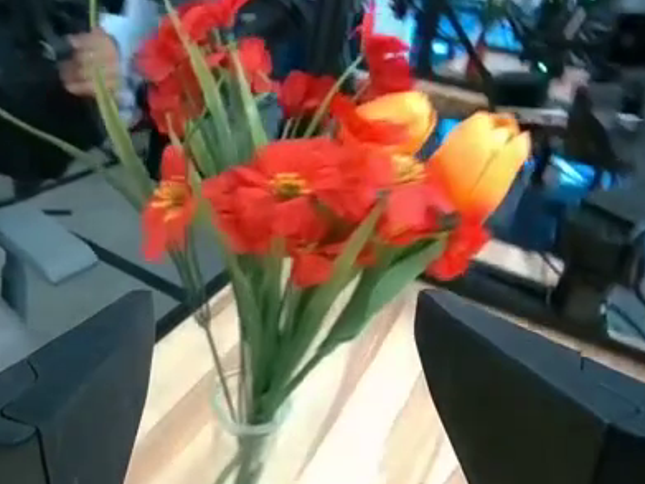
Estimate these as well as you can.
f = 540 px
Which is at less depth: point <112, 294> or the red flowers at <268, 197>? the red flowers at <268, 197>
